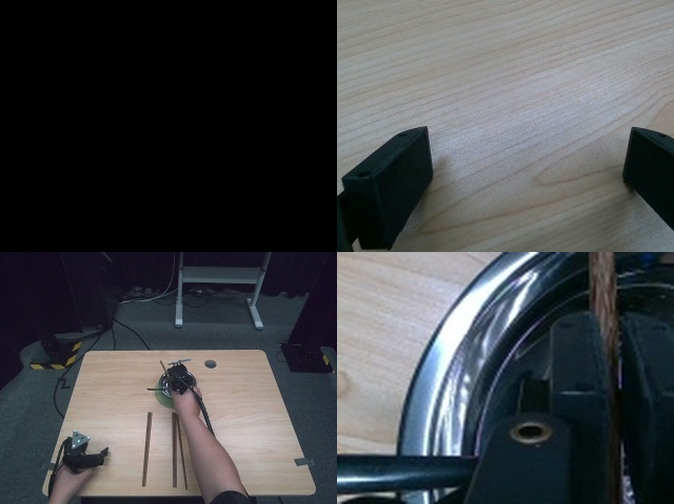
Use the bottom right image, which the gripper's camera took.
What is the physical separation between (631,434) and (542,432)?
0.023 m

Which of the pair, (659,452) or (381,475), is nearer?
(659,452)

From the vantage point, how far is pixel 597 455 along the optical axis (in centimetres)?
7.7

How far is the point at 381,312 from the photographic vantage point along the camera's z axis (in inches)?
7.63

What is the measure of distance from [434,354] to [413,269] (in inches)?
3.34

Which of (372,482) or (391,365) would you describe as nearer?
(372,482)

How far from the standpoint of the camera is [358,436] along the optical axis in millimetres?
177

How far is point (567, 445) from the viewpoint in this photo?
0.225 feet

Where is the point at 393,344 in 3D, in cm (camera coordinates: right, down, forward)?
(-4.0, -1.2, 18.8)

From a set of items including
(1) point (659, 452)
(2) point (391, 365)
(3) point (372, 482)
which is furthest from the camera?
(2) point (391, 365)

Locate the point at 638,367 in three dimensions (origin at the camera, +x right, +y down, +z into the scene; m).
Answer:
(0.023, -0.002, 0.084)

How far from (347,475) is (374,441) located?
7.9 centimetres

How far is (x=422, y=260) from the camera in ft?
0.656

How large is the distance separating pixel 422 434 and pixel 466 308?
0.033m

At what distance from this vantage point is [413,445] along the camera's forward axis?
116mm

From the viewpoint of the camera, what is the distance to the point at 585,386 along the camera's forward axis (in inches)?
3.06

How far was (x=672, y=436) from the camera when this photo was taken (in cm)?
7.4

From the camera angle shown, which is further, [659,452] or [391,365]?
[391,365]

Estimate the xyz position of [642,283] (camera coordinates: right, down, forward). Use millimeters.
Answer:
(41, -28, 144)

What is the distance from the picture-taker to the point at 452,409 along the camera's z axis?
0.124 metres

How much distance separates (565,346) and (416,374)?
0.154ft

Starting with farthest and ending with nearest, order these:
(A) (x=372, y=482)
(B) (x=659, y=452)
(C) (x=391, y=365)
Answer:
(C) (x=391, y=365)
(A) (x=372, y=482)
(B) (x=659, y=452)
